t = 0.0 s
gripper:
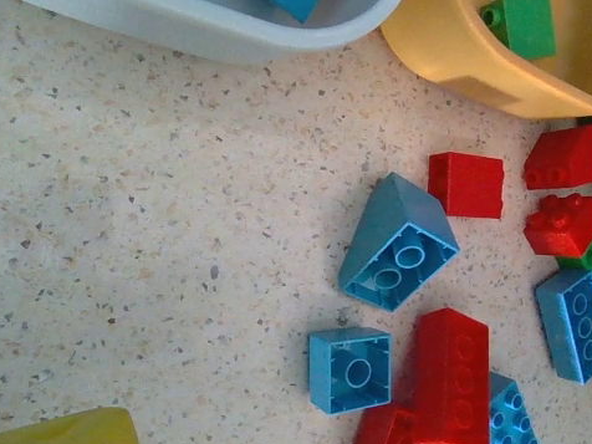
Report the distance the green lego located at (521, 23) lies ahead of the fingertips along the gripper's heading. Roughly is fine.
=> 213 mm
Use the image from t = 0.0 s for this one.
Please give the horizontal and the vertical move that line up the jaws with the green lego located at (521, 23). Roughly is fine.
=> 76 mm to the right / 68 mm up
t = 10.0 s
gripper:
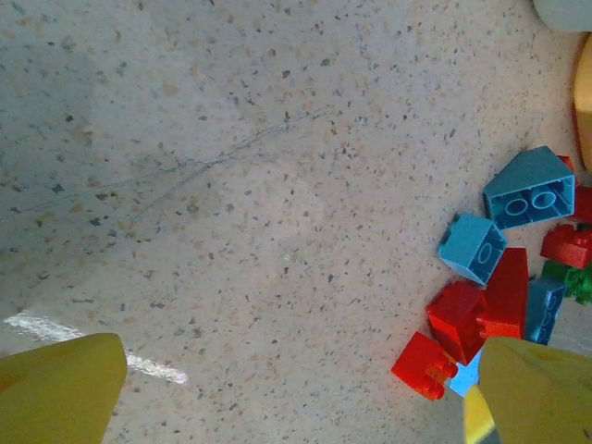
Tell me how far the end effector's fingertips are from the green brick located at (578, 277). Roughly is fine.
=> 350 mm
